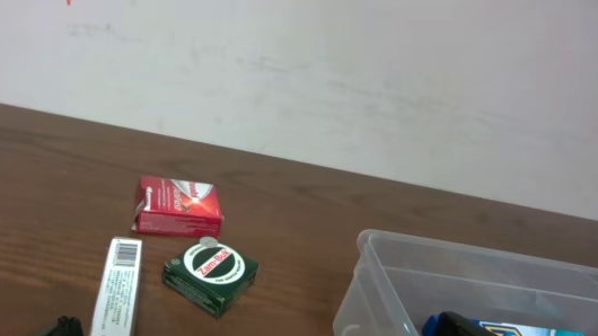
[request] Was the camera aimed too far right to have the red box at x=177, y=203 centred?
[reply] Yes.
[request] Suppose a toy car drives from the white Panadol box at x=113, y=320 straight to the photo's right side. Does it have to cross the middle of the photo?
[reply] Yes.
